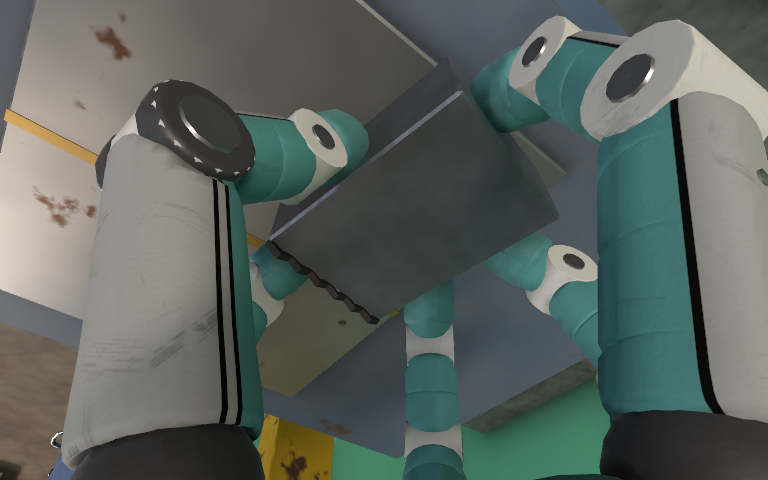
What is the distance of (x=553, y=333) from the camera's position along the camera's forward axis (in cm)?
27.6

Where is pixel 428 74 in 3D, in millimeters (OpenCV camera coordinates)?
(12, -46, 123)

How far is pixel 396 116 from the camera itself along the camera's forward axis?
12.0 centimetres

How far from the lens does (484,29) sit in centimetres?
16.0

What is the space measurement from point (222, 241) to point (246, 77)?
12.9cm

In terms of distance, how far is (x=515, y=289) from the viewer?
25.0 cm

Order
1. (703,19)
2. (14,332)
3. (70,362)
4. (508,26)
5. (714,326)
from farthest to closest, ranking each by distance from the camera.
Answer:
(70,362), (14,332), (703,19), (508,26), (714,326)

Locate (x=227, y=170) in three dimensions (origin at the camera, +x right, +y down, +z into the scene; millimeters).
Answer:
(-24, -10, 67)

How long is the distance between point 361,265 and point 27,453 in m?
3.458

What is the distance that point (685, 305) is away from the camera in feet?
0.142

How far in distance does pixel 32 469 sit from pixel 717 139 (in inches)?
148.73

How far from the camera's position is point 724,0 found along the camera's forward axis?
0.252m

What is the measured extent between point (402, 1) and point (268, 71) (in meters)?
0.055

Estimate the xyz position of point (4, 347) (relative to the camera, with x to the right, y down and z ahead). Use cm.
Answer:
(-163.5, 46.3, 191.5)

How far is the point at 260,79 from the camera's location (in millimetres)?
167

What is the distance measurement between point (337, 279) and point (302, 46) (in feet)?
0.279

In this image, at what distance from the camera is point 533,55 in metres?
0.091

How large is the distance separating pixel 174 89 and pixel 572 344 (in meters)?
0.279

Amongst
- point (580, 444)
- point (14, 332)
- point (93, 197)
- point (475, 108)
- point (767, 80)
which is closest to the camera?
point (475, 108)

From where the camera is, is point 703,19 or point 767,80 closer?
point 703,19

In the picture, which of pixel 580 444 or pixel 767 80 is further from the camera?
pixel 580 444

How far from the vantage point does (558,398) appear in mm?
535

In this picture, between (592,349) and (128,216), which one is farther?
(592,349)
